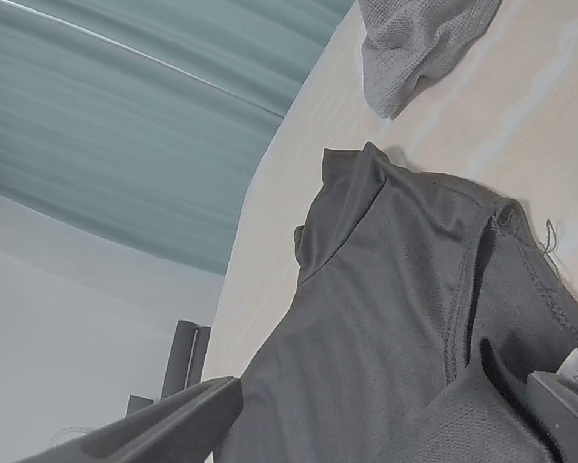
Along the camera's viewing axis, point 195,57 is 1.49 m out.
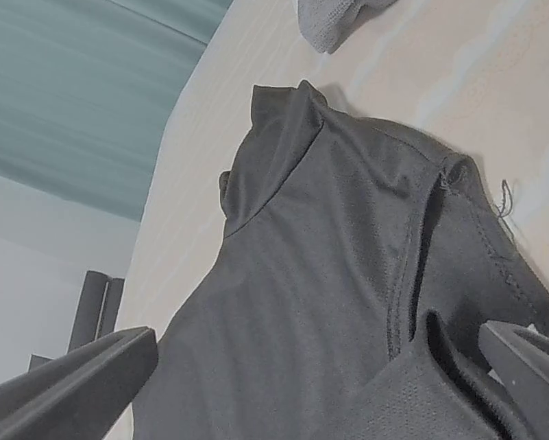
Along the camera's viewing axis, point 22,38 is 1.48 m out.
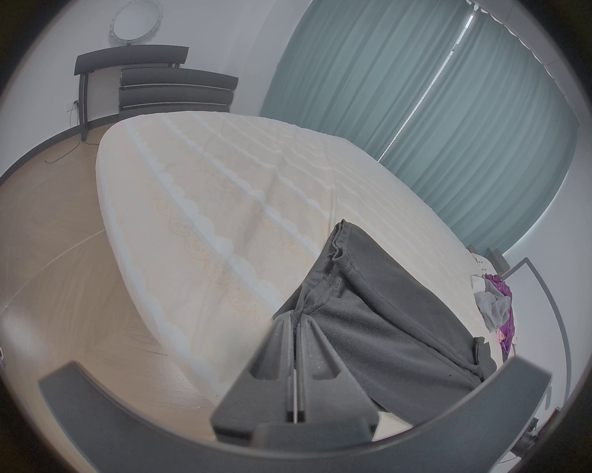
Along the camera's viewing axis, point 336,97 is 1.31 m out.
